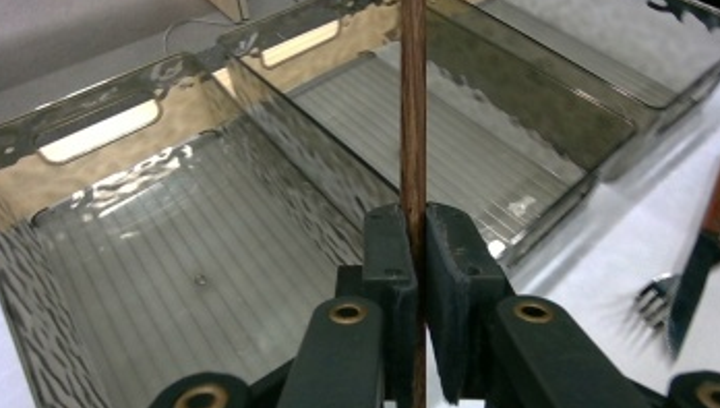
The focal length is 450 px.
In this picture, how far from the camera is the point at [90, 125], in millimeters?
317 millimeters.
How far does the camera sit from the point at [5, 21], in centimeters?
173.7 centimeters.
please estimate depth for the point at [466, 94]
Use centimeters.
38.0 centimeters.
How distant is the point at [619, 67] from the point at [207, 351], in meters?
0.442 meters.
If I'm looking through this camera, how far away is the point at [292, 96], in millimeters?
410 millimeters.
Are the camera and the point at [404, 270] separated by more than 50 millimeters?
Yes.
